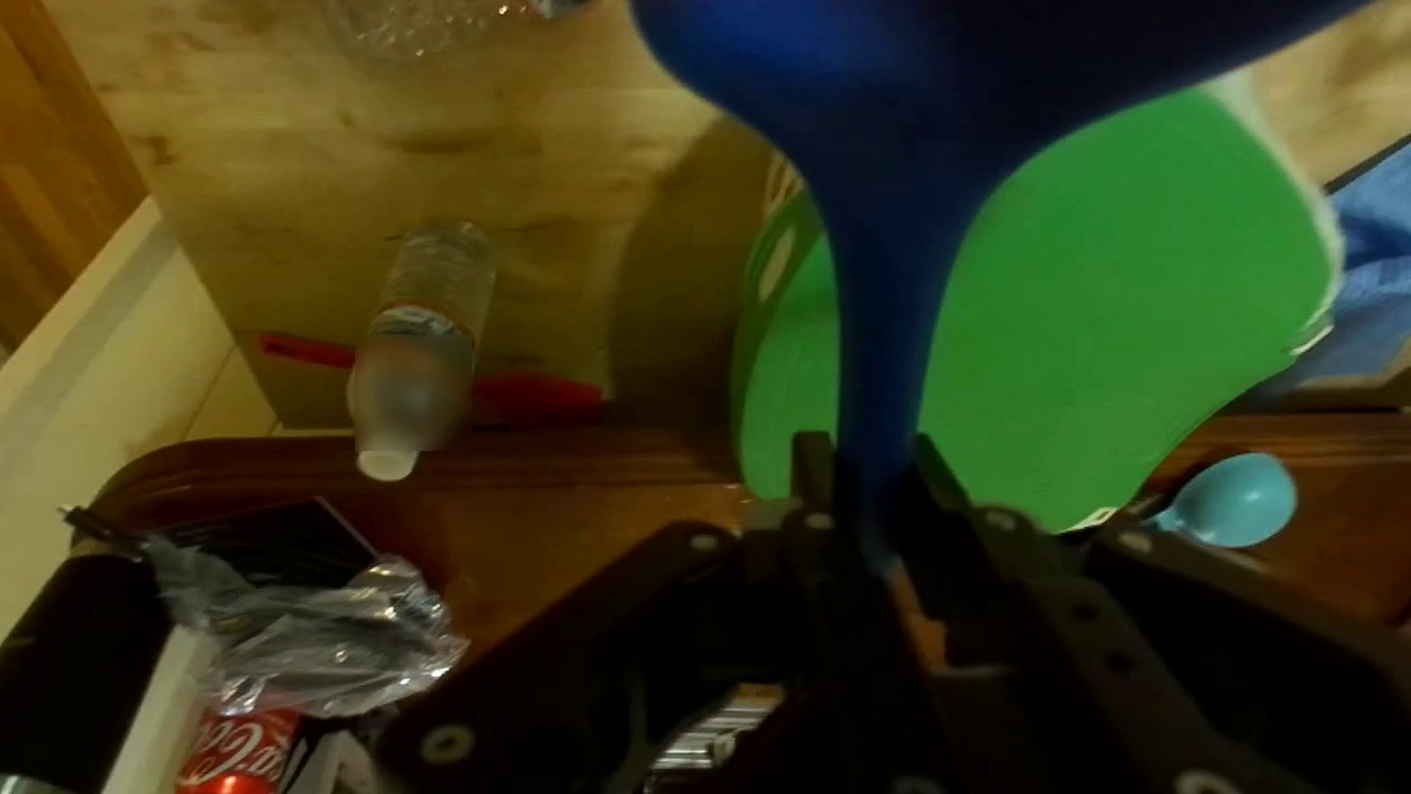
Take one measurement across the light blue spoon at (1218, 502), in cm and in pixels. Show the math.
Real size ~ 5.9 cm
Opposite edges: (1200, 472), (1245, 547)
Size in the image = sqrt((1245 - 1200)**2 + (547 - 472)**2) = 87 px
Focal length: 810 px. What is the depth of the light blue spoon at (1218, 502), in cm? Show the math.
Depth = focal length * real size / size in the image = 810 * 5.9 / 87 = 54.9 cm
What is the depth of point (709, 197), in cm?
54.4
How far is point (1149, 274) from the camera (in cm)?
31.5
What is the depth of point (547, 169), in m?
0.524
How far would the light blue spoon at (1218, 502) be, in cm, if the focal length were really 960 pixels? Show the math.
Depth = focal length * real size / size in the image = 960 * 5.9 / 87 = 65.1 cm
